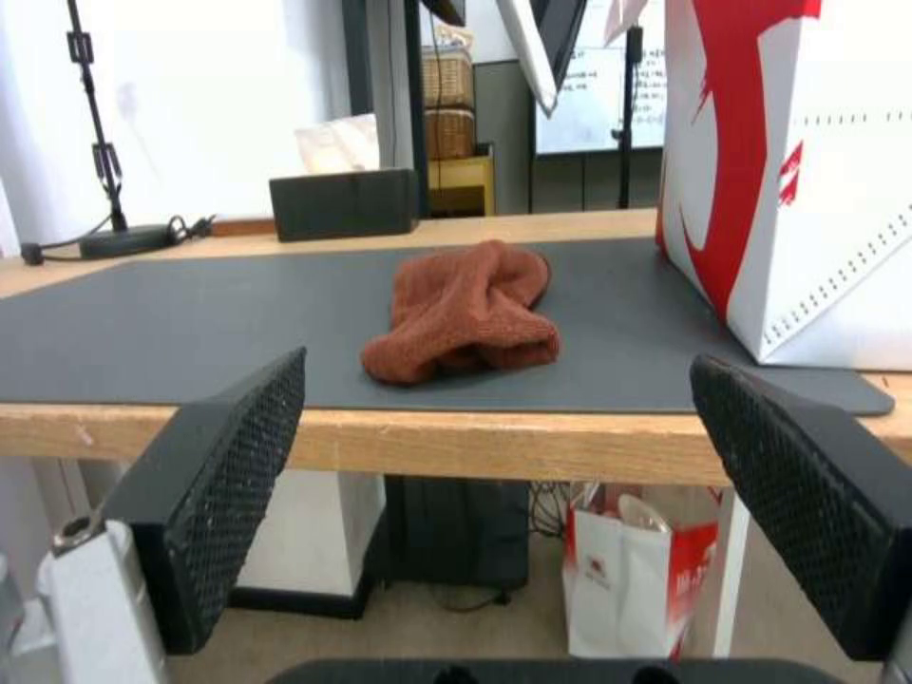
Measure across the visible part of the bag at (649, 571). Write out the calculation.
True span: about 29.0 cm
Edge pixels: (562, 570), (704, 573)
Apparent span = sqrt((704 - 562)^2 + (573 - 570)^2) = 142 px
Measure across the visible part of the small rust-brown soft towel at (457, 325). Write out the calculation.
True span: about 8.3 cm
Edge pixels: (446, 252), (464, 371)
Apparent span = sqrt((464 - 446)^2 + (371 - 252)^2) = 120 px
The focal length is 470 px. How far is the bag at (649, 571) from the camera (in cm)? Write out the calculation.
Distance from the camera = focal length * true span / apparent span = 470 * 29.0 / 142 = 96.0 cm
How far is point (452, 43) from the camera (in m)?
2.25
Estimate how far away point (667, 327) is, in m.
0.32
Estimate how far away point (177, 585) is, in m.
0.07
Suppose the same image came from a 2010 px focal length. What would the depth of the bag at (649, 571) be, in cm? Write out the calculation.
Distance from the camera = focal length * true span / apparent span = 2010 * 29.0 / 142 = 410.5 cm
